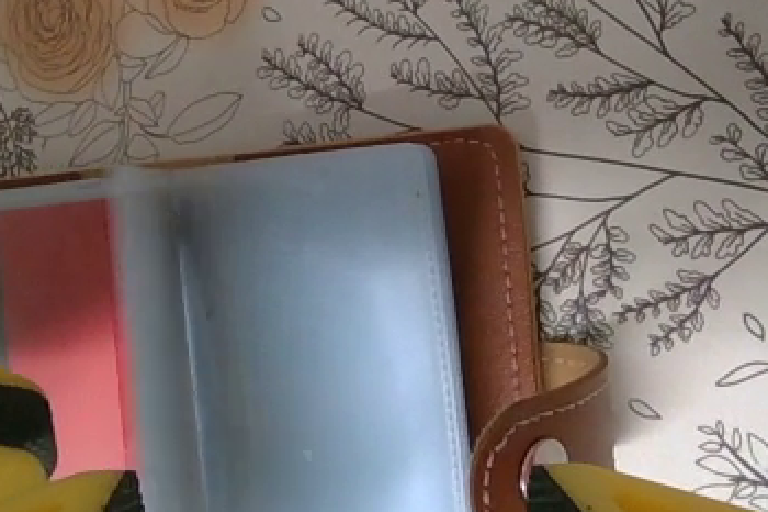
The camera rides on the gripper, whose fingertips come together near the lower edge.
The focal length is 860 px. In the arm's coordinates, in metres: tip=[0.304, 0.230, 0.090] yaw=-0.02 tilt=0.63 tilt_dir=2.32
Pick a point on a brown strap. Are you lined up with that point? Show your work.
Brown strap: pixel (567, 412)
Where the gripper would land if it went straight down: (500, 378)
Offset right in the picture ≈ 0.012 m
Offset up in the picture ≈ -0.004 m
Picture right, in the arm's axes = (cos(yaw), sin(yaw)) = (cos(-0.02), sin(-0.02)) = (1.000, -0.020)
Picture up, in the arm's axes = (-sin(yaw), cos(yaw)) = (0.020, 1.000)
Move = offset right * picture right + offset up * picture up = 0.012 * (1.000, -0.020) + (-0.004) * (0.020, 1.000) = (0.012, -0.004) m
New position = tip + move = (0.304, 0.230) + (0.012, -0.004) = (0.316, 0.226) m
Distance to move = sqrt(0.012^2 + (-0.004)^2) = 0.013 m
Lined up (within 0.02 m)? 0.013 < 0.02, so yes
